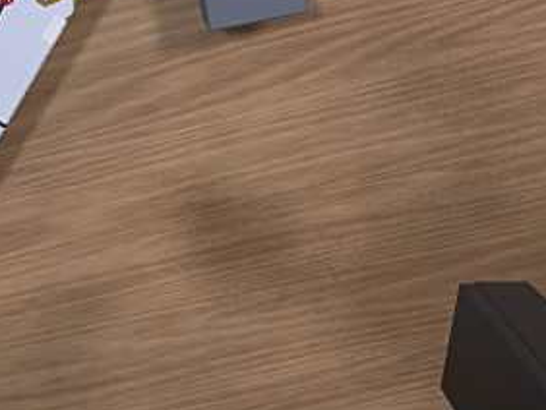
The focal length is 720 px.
- How far away does pixel (x=26, y=409) sit from the point where this was shot? A rough figure will do.
- 33cm.
- Not the pixel distance, the real one: how far is pixel (x=500, y=76) from pixel (x=57, y=366)? A rough figure will do.
- 23cm.
- Distance of pixel (x=26, y=409) relative to pixel (x=455, y=91)? A rough figure will do.
- 24cm.
- distance from camera to pixel (x=57, y=366)? A rough figure will do.
- 32cm.
- Is the camera more than 60cm away from pixel (x=455, y=91)? (yes/no)
- No.
